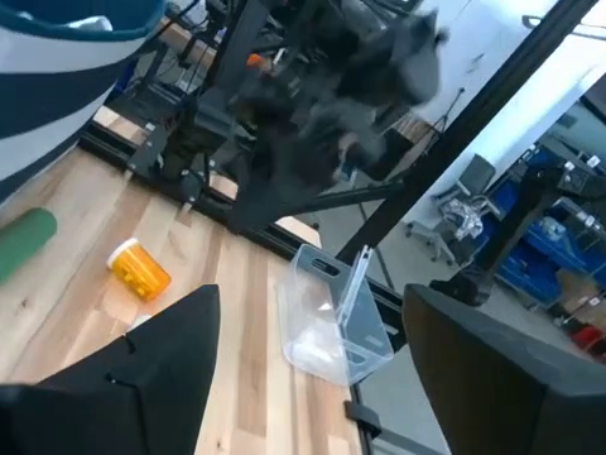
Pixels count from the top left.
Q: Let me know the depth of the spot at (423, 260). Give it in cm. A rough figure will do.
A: 430 centimeters
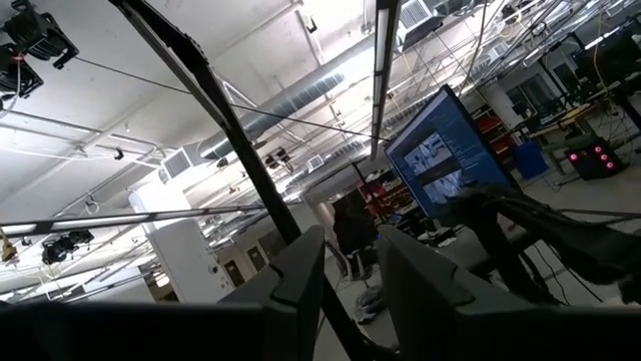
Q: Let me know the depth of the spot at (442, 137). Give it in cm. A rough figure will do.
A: 120 centimeters
